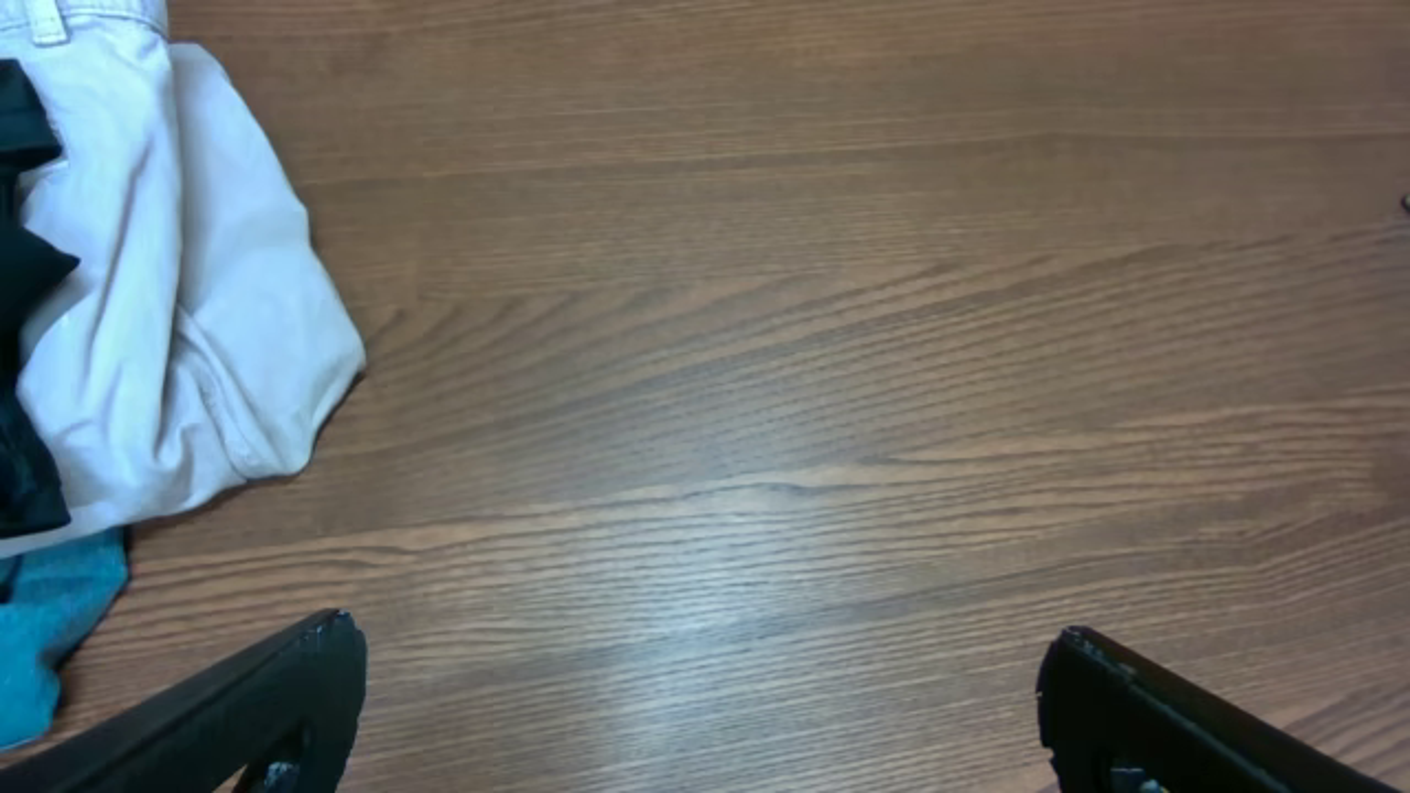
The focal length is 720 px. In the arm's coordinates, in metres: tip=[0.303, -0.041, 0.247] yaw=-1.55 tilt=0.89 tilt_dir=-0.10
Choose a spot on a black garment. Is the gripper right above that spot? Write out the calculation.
Black garment: at (36, 265)
Going straight down, the gripper lands at: (623, 699)
Offset right in the image ≈ -0.228 m
Offset up in the image ≈ 0.143 m
Image right, in the arm's axes = (cos(yaw), sin(yaw)) = (cos(-1.55), sin(-1.55)) = (0.021, -1.000)
Image up, in the arm's axes = (-sin(yaw), cos(yaw)) = (1.000, 0.021)
Move = offset right · image right + offset up · image up = -0.228 · (0.021, -1.000) + 0.143 · (1.000, 0.021) = (0.138, 0.231) m
Target = tip + move = (0.303, -0.041) + (0.138, 0.231) = (0.441, 0.190) m
Length of the move = √(0.138² + 0.231²) = 0.269 m
Lined up (within 0.02 m)? 0.269 ≥ 0.02, so no
